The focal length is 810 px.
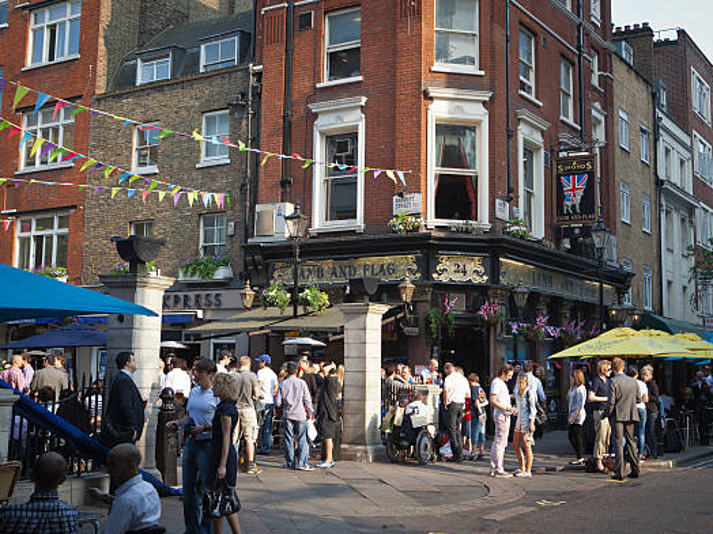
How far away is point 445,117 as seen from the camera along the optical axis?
20.5 m

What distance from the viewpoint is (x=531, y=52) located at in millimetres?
23274

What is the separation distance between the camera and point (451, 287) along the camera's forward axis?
19907 millimetres

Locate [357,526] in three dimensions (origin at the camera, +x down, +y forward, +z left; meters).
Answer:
(2.91, 9.10, -0.01)

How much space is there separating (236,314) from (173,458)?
37.1 ft

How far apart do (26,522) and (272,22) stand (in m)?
19.7

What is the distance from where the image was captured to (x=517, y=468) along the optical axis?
14359 mm

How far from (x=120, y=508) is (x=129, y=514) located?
73 mm

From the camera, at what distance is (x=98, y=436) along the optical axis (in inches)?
424

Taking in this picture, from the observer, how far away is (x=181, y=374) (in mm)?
15705

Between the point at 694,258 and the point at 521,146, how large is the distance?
18.2 m

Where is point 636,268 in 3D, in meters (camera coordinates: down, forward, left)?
(0.05, 29.71, -10.26)

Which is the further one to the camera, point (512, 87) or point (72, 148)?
point (72, 148)

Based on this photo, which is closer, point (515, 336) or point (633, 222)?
point (515, 336)

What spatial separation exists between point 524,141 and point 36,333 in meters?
16.5

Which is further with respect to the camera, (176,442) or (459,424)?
(459,424)

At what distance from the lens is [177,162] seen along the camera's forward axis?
2414 centimetres

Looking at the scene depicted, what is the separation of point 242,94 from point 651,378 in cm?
1338

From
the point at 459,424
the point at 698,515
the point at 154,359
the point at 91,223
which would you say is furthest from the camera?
the point at 91,223

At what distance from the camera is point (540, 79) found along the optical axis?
2343 cm

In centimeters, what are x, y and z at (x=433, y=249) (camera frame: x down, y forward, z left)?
(-43, 1968, -186)

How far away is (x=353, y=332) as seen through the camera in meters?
14.9

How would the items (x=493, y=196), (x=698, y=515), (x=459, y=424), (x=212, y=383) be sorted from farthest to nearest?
(x=493, y=196) → (x=459, y=424) → (x=698, y=515) → (x=212, y=383)
